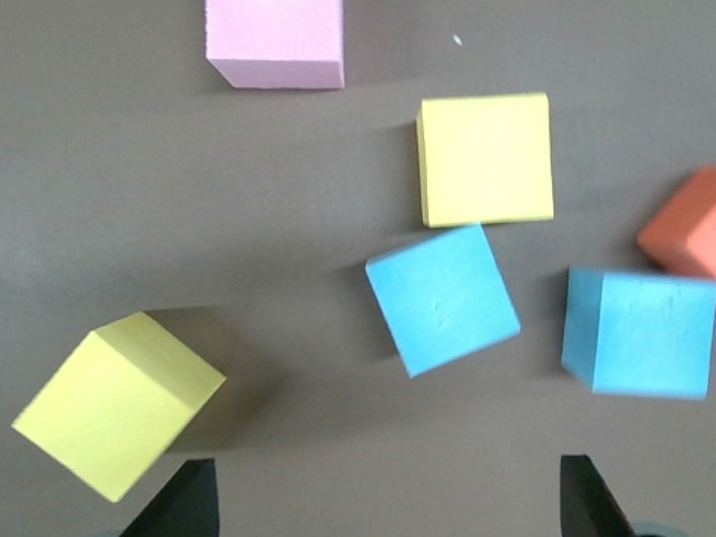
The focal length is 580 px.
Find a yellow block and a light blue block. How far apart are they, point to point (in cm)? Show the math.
Yellow block: at (131, 384), depth: about 27.8 cm
Light blue block: at (439, 289), depth: about 28.6 cm
Difference across the image: about 15.5 cm
Depth difference = 28.6 - 27.8 = 0.8 cm
Total distance = sqrt(difference across the image^2 + depth difference^2) = sqrt(15.5^2 + 0.8^2) = 15.5 cm
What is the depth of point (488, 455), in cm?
35.1
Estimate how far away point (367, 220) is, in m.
0.34
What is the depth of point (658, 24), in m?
0.34
